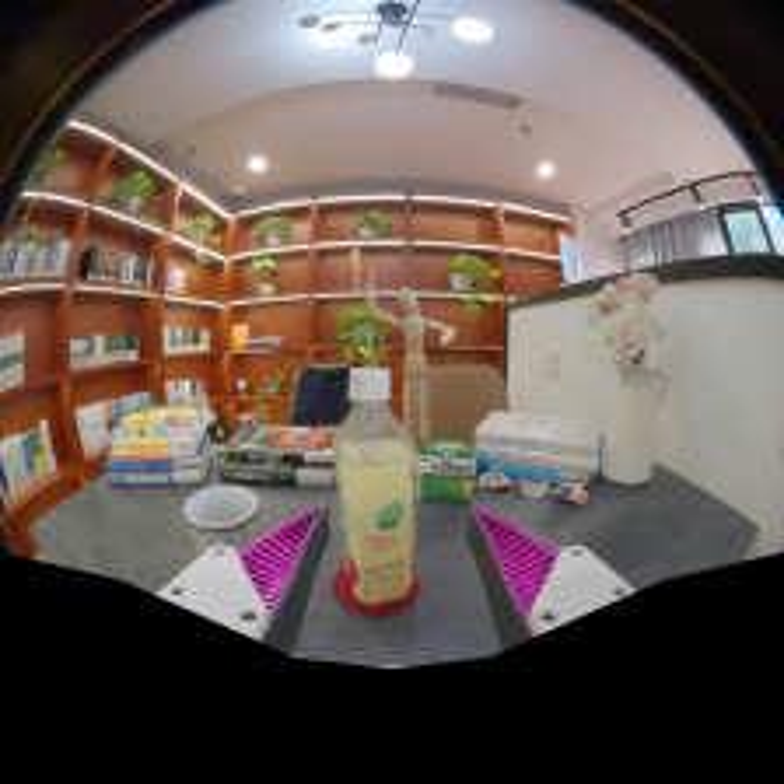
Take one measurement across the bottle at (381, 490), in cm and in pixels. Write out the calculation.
Actual size ≈ 5.6 cm
Opposite edges: (341, 490), (414, 490)
Size in the image = 414 - 341 = 73 px
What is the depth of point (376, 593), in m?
0.23
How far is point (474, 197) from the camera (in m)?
2.24
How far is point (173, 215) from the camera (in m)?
1.34
